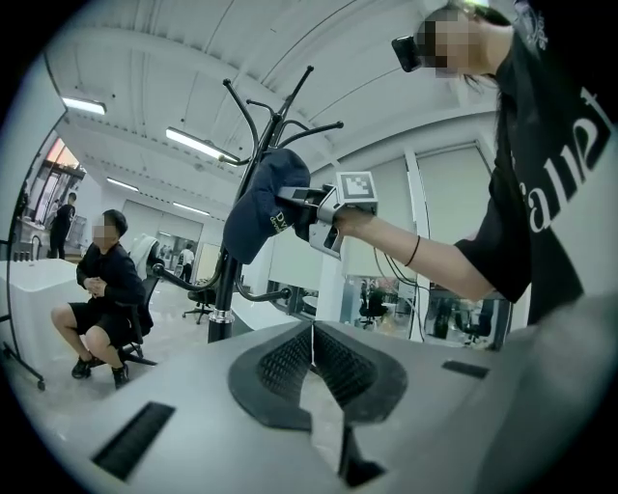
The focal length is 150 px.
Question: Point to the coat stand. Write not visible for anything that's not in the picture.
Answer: 227,281

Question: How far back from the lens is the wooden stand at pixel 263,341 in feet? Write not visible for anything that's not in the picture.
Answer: not visible

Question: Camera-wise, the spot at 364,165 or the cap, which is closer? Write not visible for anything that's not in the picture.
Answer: The cap, it seems.

